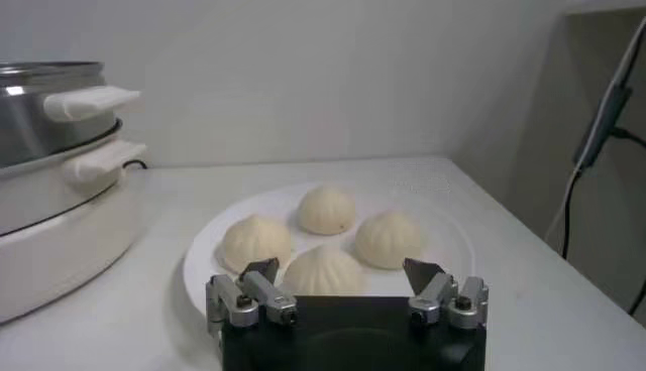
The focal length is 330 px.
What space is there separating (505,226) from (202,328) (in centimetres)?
40.3

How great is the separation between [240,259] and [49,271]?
0.585 ft

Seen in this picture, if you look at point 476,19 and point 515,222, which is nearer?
point 515,222

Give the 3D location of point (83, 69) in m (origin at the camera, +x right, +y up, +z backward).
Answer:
(-0.244, 0.118, -0.328)

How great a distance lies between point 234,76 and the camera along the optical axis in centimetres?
61.8

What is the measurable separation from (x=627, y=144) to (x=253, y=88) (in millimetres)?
800

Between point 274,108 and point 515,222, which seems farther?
point 274,108

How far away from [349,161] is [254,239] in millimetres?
378

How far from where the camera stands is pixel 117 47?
0.59m

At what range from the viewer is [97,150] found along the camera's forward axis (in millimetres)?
337

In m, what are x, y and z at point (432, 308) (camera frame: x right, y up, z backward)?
(0.047, -0.054, -0.147)

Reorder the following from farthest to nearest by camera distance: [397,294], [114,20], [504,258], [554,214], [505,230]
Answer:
1. [554,214]
2. [114,20]
3. [505,230]
4. [504,258]
5. [397,294]

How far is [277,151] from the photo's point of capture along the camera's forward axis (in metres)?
0.69

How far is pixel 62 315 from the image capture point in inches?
12.68

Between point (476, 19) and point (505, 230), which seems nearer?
point (505, 230)

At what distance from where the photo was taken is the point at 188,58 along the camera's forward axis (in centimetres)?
60.0

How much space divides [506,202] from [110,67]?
0.88m

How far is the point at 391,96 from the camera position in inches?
25.84

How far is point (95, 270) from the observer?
35.5 centimetres

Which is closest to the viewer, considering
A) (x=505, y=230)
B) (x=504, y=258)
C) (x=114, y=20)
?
(x=504, y=258)

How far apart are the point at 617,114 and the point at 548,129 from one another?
0.23m

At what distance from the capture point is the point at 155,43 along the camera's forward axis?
1.926 ft

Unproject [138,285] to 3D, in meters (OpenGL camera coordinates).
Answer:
(-0.206, -0.108, -0.359)
